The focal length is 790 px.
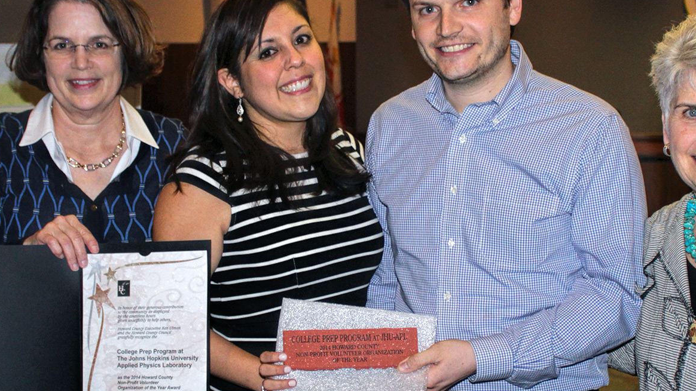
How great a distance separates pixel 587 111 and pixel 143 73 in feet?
3.49

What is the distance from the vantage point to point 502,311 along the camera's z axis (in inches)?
65.4

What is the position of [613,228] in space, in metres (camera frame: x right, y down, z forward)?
(0.54, 0.07, 1.59)

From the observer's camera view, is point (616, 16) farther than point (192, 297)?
Yes

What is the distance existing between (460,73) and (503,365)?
0.61 meters

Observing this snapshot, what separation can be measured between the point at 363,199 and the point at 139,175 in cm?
53

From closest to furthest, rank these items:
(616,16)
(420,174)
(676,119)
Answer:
1. (676,119)
2. (420,174)
3. (616,16)

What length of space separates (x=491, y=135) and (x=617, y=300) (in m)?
0.44

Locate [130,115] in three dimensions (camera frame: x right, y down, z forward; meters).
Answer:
(-0.53, -0.19, 1.97)

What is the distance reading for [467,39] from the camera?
66.1 inches

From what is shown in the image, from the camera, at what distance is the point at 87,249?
1642 mm

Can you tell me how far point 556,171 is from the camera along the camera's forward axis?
5.35ft

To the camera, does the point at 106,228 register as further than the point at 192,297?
Yes

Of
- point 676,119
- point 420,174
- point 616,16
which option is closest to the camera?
point 676,119

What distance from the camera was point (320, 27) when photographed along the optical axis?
33.0 feet

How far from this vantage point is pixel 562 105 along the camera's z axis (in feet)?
5.54

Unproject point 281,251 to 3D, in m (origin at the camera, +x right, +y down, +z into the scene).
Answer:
(-0.14, 0.12, 1.66)

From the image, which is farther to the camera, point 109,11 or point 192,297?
point 109,11

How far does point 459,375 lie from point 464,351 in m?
0.05

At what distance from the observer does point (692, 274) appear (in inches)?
58.5

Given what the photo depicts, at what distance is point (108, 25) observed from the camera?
1.89 m

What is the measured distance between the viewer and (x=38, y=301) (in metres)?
1.64

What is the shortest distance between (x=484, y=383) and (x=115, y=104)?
3.62 feet
